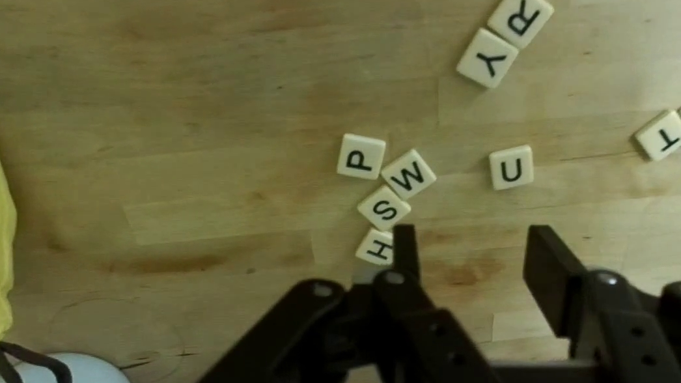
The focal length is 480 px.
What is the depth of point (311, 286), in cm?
11.8
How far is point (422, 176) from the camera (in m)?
0.22
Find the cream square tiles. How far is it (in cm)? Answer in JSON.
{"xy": [512, 167], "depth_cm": 21.7}
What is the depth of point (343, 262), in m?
0.24
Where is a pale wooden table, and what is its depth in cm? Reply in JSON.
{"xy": [224, 68], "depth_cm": 18.7}
